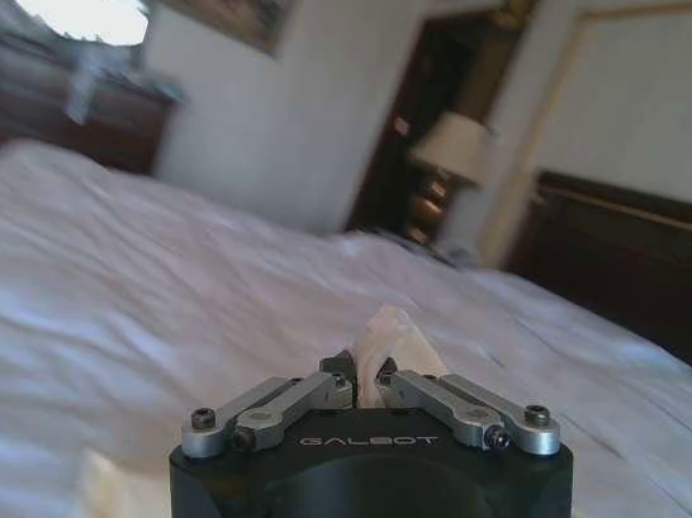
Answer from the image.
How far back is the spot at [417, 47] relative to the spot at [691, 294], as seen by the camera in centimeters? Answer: 201 cm
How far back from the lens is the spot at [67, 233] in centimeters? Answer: 84 cm
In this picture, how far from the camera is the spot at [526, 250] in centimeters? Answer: 242 cm
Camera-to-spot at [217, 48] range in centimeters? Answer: 327 cm
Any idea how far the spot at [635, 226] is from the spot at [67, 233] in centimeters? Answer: 201 cm
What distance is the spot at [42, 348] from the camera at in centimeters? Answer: 50 cm
